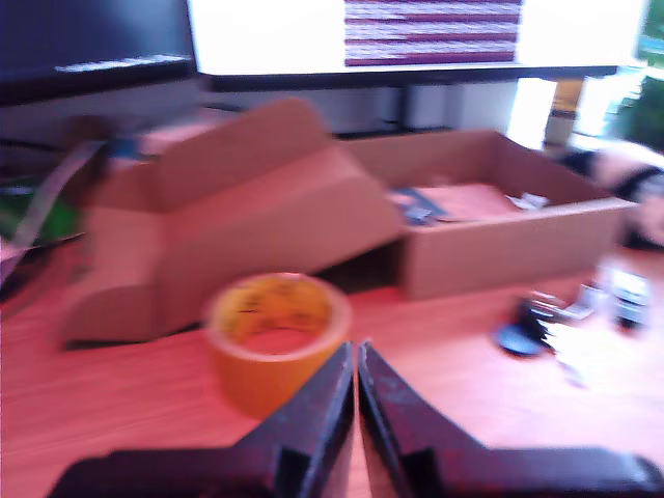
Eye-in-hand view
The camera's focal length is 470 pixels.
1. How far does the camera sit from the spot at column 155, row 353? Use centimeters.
33.3
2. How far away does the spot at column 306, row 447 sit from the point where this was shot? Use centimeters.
7.8
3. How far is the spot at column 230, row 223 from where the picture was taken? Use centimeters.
32.1
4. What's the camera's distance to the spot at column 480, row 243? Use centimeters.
37.0
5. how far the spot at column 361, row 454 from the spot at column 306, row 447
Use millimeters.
207
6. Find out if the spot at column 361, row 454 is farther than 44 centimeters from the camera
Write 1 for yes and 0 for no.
0
